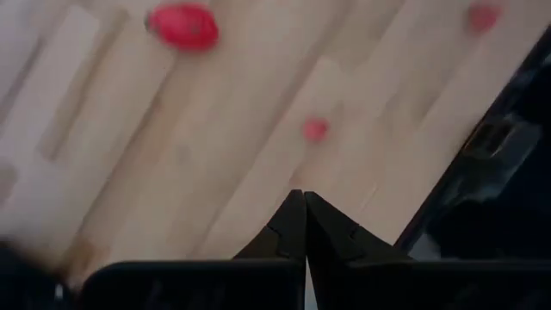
Q: Which vertical edge of the picture, right or left, is nearest to the small red cherry-like fruit near 182,22?
(a) right
(b) left
A: b
Q: If the small red cherry near 316,125 and the small red cherry-like fruit near 182,22 swapped places, which way would the small red cherry-like fruit near 182,22 have to move across the image, left or right?
(a) right
(b) left
A: a
Q: If fog creeps into the image from the bottom edge, which of the small red cherry-like fruit near 182,22 or the small red cherry near 316,125 is swallowed first?
(a) the small red cherry-like fruit
(b) the small red cherry
A: b
